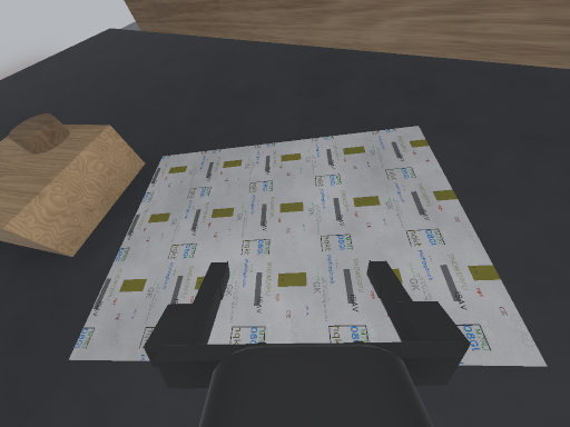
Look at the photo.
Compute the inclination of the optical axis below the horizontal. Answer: 55°
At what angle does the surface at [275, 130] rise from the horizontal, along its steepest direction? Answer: 0°
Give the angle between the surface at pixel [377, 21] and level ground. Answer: 90°
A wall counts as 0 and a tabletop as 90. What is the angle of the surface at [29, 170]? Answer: 90°
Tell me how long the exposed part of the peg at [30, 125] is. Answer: 17 millimeters
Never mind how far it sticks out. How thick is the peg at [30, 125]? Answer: 40 millimeters
